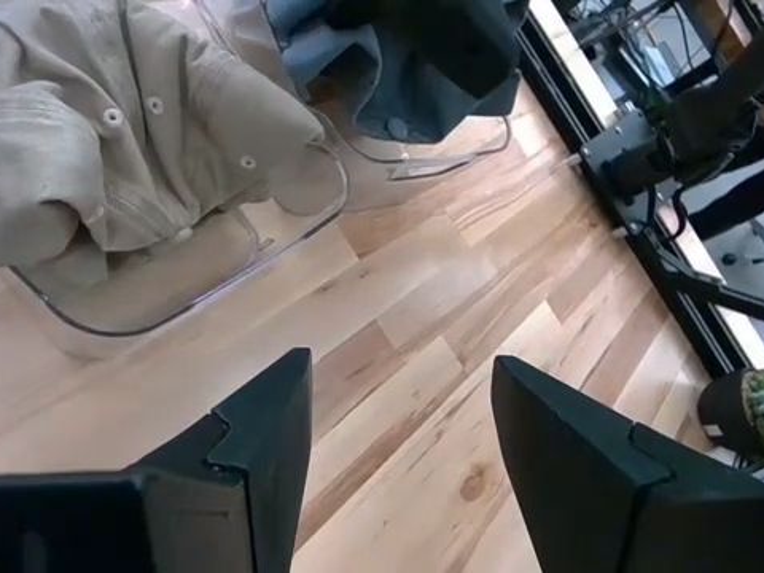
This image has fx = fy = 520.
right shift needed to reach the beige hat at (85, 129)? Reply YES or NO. NO
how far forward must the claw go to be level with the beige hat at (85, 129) approximately 5.4 inches
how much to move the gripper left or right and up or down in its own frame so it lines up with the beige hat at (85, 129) 5.4 inches left, 1.8 inches up
